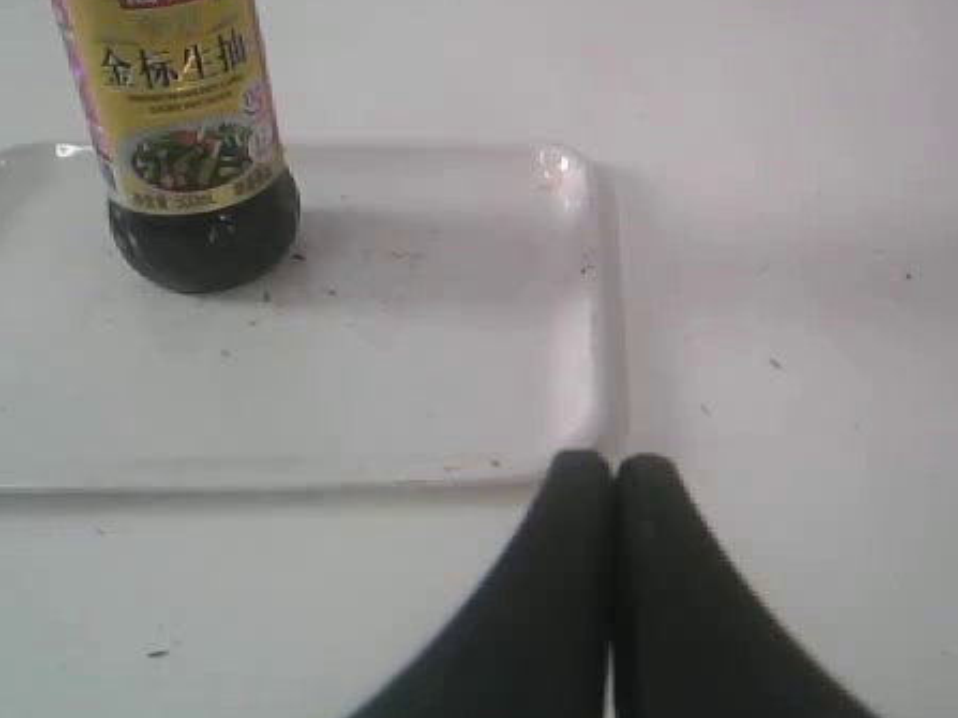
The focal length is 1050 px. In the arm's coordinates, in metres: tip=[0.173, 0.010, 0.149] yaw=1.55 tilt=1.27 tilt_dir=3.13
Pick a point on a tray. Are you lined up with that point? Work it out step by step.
Tray: pixel (427, 346)
Going straight down, the gripper lands: below the image
Offset right in the image: about -0.066 m
Offset up in the image: about 0.201 m
Image right, in the arm's axes = (cos(yaw), sin(yaw)) = (cos(1.55), sin(1.55)) = (0.021, 1.000)
Image up, in the arm's axes = (-sin(yaw), cos(yaw)) = (-1.000, 0.021)
Move = offset right * image right + offset up * image up = -0.066 * (0.021, 1.000) + 0.201 * (-1.000, 0.021) = (-0.202, -0.062) m
New position = tip + move = (0.173, 0.010) + (-0.202, -0.062) = (-0.029, -0.052) m
Distance to move = sqrt((-0.202)^2 + (-0.062)^2) = 0.211 m
Lined up (within 0.02 m)? 0.211 >= 0.02, so no
